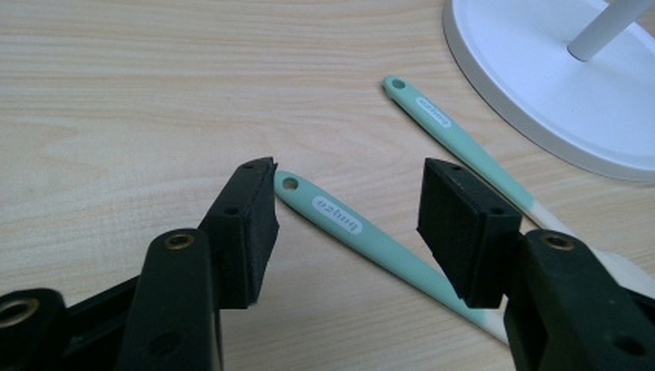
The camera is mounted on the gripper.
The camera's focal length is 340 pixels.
Q: Is the camera closer to the spot at pixel 646,153 than to the brush at 363,235? (yes/no)
A: No.
Q: Tell me the distance from the viewpoint to the spot at pixel 82,44. Answer in cm. No need to be exact.
A: Around 17 centimetres.
Q: Next, the distance between the brush at 363,235 and the spot at pixel 20,183. Answer in cm. No need to be exact.
A: Around 14 centimetres.
